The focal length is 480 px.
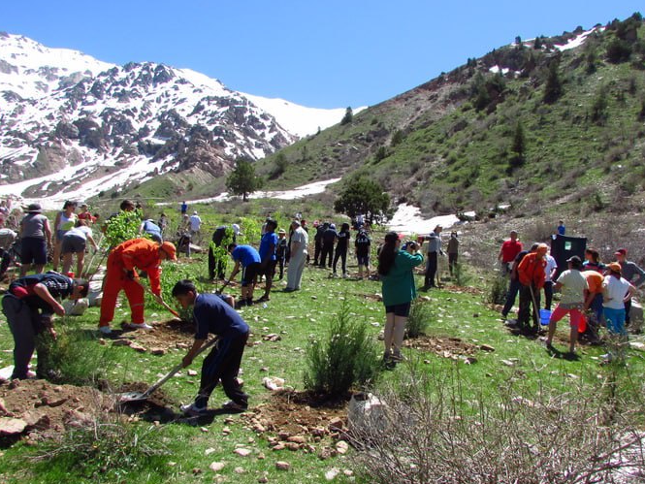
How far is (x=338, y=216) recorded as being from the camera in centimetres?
4122

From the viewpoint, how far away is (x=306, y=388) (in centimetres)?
561

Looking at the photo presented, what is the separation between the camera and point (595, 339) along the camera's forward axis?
8849 mm

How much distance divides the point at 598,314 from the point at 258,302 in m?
6.89

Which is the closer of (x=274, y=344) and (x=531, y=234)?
(x=274, y=344)

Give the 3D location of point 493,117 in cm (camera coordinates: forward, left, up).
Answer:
(5675, -2032, 1476)

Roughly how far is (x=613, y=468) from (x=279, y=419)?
10.7ft

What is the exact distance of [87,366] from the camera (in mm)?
5250

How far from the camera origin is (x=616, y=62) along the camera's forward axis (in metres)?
54.7

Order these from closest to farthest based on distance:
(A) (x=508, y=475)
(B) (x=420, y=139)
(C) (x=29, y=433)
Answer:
(A) (x=508, y=475)
(C) (x=29, y=433)
(B) (x=420, y=139)

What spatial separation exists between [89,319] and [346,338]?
15.8 feet

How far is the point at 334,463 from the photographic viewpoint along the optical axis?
4229mm

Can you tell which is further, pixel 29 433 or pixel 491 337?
pixel 491 337

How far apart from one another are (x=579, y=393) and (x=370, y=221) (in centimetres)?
3118

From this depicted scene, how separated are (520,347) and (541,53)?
252 ft

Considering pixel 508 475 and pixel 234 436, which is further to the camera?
pixel 234 436

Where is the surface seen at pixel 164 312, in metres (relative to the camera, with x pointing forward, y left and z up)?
(8.86, 2.84, -1.28)

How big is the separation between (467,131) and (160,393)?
188ft

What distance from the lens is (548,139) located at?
44645mm

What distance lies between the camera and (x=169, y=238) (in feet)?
56.9

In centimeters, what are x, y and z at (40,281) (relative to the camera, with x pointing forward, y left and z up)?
(542, 306, -44)

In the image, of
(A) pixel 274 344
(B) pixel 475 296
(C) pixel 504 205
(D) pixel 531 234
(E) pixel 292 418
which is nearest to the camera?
(E) pixel 292 418

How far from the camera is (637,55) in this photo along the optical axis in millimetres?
53141
